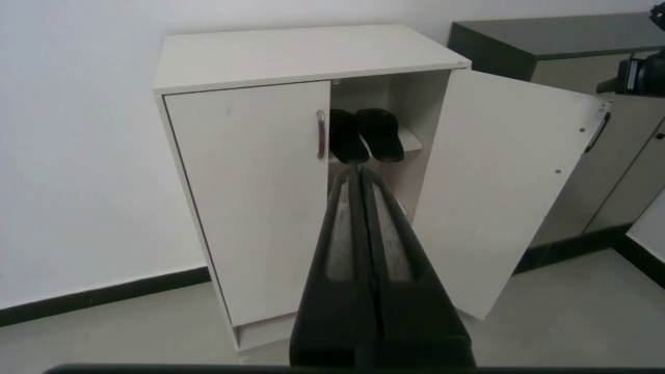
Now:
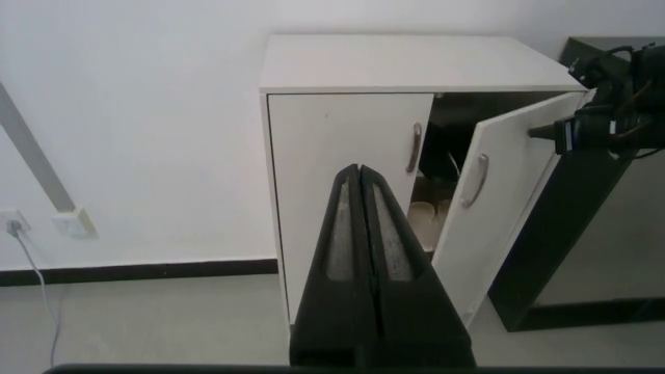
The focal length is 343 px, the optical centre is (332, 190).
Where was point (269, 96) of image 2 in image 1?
[165, 97]
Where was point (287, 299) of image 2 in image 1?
[226, 305]
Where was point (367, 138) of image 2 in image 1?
[274, 130]
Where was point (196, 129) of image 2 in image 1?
[102, 141]
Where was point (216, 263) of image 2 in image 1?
[149, 280]
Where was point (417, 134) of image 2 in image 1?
[321, 121]
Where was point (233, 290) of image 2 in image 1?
[171, 305]
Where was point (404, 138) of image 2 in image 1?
[309, 126]
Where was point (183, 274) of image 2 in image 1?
[113, 298]
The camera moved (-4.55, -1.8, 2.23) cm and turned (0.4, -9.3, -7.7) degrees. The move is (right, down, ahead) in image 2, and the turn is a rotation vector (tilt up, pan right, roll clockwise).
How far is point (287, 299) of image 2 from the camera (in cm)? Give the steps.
In image 1: (226, 305)
Lens distortion: small
Without the rotation = (226, 305) rotated by (-0.4, 9.3, 7.7) degrees = (270, 292)
Shift in x = 270 − 287 = -17 px
Pixels from centre = 270 − 332 = -62 px
Depth = (focal length × move right − pixels from centre × move ahead) ÷ shift = (343 × (-4.55) − (-62) × 2.23) ÷ (-17) = (-1560.65 − (-138.26)) ÷ (-17) = -1422.39 ÷ (-17) = 83.7 cm
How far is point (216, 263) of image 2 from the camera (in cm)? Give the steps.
In image 1: (149, 280)
Lens distortion: small
Without the rotation = (149, 280) rotated by (-0.4, 9.3, 7.7) degrees = (205, 256)
Shift in x = 205 − 216 = -11 px
Pixels from centre = 205 − 332 = -127 px
Depth = (focal length × move right − pixels from centre × move ahead) ÷ shift = (343 × (-4.55) − (-127) × 2.23) ÷ (-11) = (-1560.65 − (-283.21)) ÷ (-11) = -1277.44 ÷ (-11) = 116.1 cm
